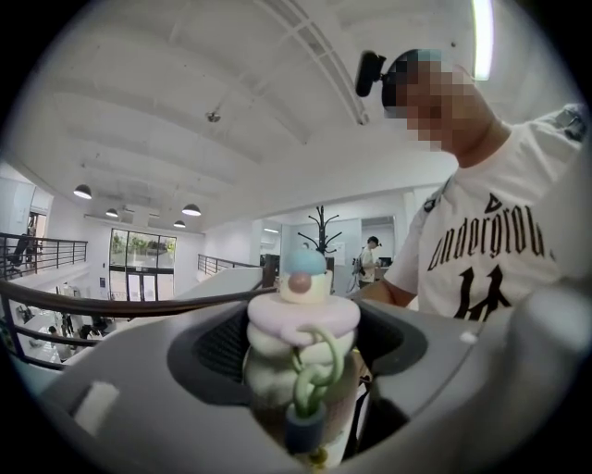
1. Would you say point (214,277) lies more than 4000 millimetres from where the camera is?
no
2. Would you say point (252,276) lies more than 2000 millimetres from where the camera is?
yes
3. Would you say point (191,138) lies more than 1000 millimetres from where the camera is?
yes
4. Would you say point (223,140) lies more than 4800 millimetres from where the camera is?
no
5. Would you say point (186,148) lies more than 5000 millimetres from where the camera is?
no
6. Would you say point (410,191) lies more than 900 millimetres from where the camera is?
yes
